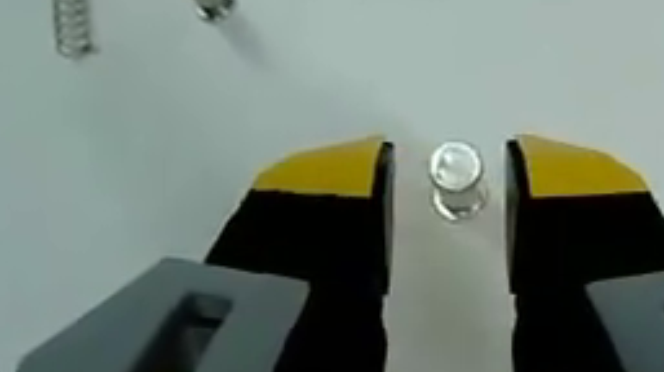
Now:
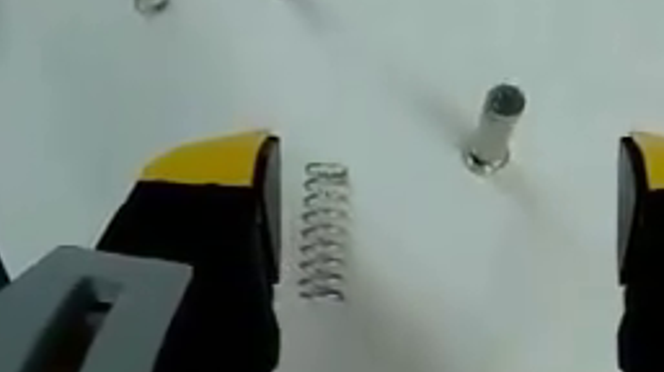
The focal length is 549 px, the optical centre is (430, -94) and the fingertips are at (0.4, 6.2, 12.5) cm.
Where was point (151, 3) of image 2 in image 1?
[76, 45]
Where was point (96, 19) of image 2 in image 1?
[25, 68]
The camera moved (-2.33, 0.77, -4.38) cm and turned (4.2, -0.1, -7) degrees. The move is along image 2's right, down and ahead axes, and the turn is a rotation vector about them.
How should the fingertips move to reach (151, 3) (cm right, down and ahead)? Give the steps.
In image 1: (76, 45)
Lens distortion: too large to triangulate
Depth ~ 23.0 cm
Right of the camera ~ -13.0 cm
Down from the camera ~ 4.6 cm
From the fingertips = (right, down, depth) - fingertips = (-13.0, 4.6, 23.0) - (0.4, 6.2, 12.5) = (-13.4, -1.6, 10.5) cm
Would the fingertips close on that exact spot? no
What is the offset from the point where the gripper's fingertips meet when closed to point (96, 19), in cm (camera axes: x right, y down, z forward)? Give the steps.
In image 1: (25, 68)
Lens distortion: too large to triangulate
Depth ~ 22.4 cm
Right of the camera ~ -16.0 cm
Down from the camera ~ 5.4 cm
From the fingertips = (right, down, depth) - fingertips = (-16.0, 5.4, 22.4) - (0.4, 6.2, 12.5) = (-16.4, -0.8, 9.9) cm
Would the fingertips close on that exact spot? no
